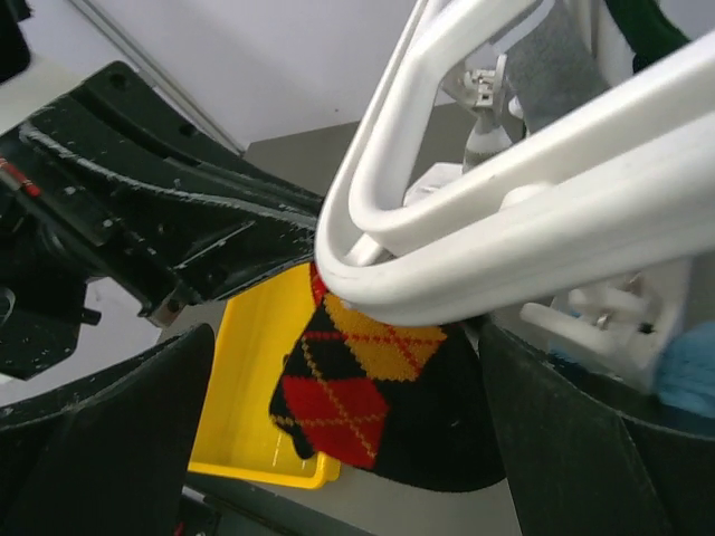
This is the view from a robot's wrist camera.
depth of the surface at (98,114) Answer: Roughly 170 millimeters.
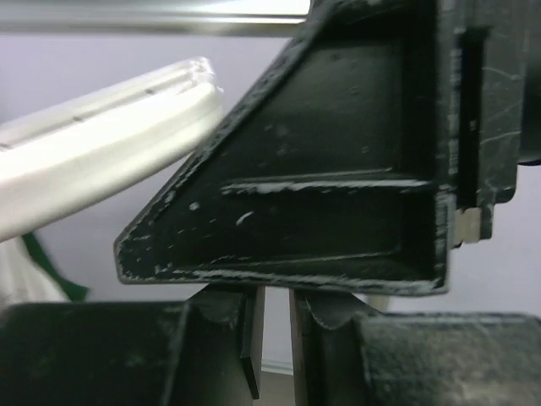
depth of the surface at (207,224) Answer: Roughly 89 millimeters.
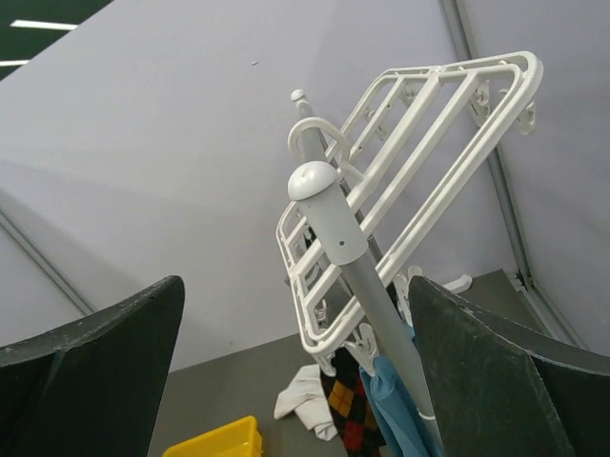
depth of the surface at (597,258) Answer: Roughly 525 millimeters.
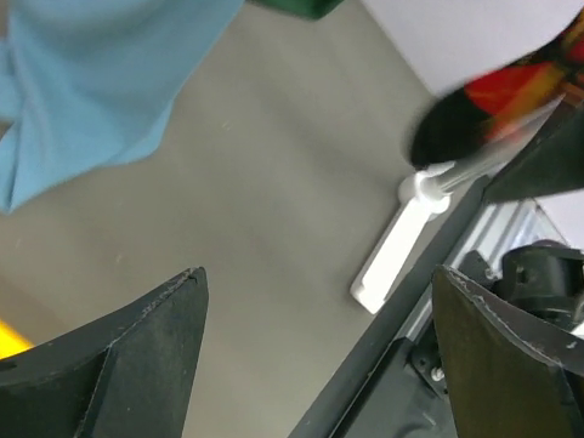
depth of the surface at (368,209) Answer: Roughly 530 millimeters.
